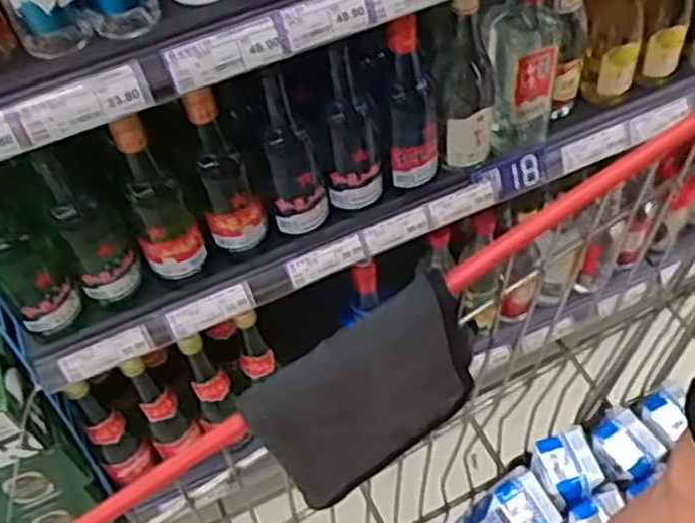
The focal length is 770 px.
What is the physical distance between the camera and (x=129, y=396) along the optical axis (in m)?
1.079

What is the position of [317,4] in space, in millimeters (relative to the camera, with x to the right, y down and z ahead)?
(-25, -211, 628)

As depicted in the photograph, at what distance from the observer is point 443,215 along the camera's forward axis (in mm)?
924

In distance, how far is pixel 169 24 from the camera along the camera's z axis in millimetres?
604

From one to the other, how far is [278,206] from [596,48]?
460 mm

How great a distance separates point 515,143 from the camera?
943mm

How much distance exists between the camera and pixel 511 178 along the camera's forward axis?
0.937 m

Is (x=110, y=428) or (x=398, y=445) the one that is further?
(x=110, y=428)

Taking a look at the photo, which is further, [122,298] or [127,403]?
[127,403]

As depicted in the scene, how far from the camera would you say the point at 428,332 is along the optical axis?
409 millimetres

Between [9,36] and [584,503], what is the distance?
58.9 centimetres

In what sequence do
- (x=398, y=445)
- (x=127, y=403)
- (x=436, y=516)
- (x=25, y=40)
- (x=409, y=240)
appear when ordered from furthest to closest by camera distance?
(x=127, y=403), (x=409, y=240), (x=436, y=516), (x=25, y=40), (x=398, y=445)

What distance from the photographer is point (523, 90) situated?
84.8 cm

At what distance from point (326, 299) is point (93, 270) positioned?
1.074ft

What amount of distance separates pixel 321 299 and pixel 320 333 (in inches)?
2.11

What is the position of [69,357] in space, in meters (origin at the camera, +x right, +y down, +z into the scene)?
(-0.304, 0.105, 0.839)

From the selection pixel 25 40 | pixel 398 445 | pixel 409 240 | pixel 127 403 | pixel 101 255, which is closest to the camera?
pixel 398 445

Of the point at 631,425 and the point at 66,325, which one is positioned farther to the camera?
the point at 66,325

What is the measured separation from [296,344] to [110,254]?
32.5 centimetres

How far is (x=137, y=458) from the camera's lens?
1050 millimetres

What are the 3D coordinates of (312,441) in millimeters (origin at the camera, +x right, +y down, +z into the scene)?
(-20, 101, 433)

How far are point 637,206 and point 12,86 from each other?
85.5cm

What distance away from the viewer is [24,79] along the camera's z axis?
1.942 ft
